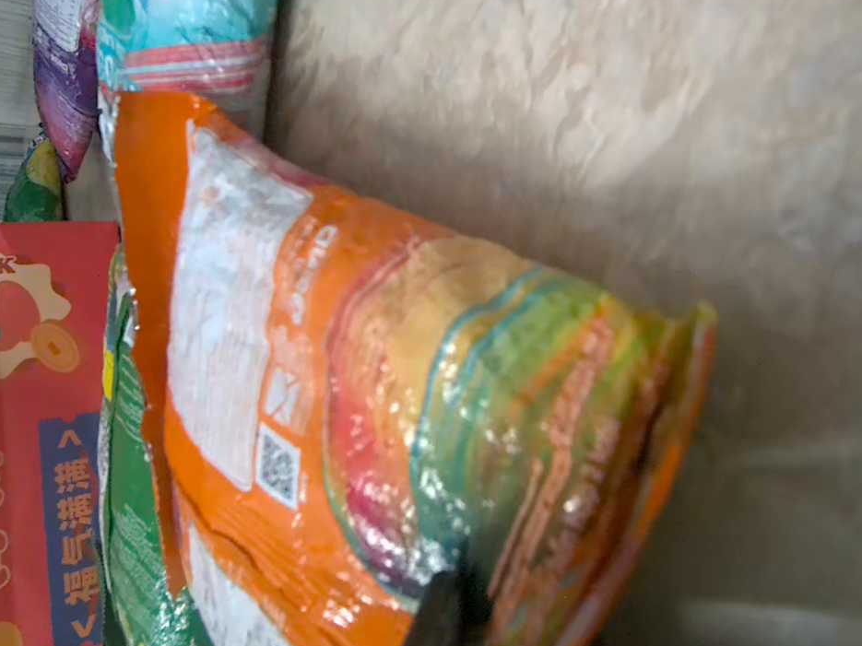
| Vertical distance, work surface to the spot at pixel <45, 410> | 39 millimeters. |
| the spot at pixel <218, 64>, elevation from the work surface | 20 millimeters. |
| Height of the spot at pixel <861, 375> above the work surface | 0 millimeters. |
